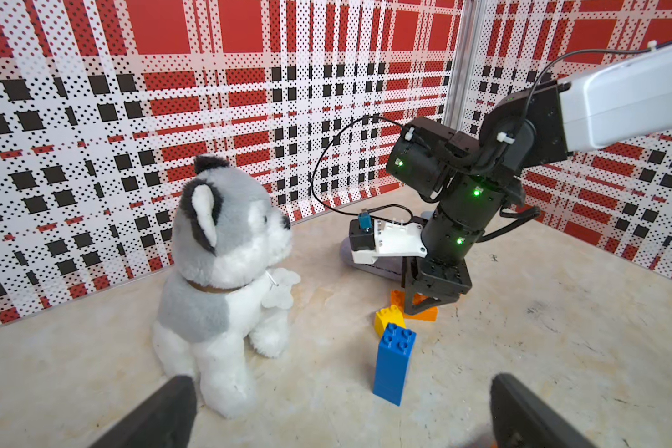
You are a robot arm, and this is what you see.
**Question:** From the TCP, which is closer: the plush dog or the small yellow brick @ (x=391, y=312)?
**Answer:** plush dog

